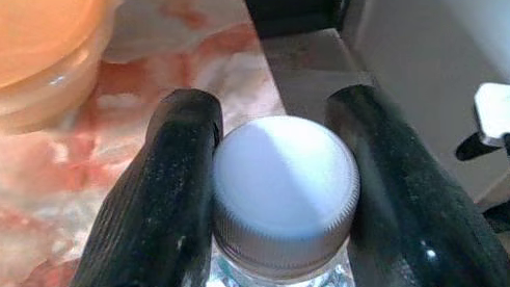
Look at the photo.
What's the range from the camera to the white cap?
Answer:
approx. 7.5 centimetres
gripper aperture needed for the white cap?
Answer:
approx. 2.5 centimetres
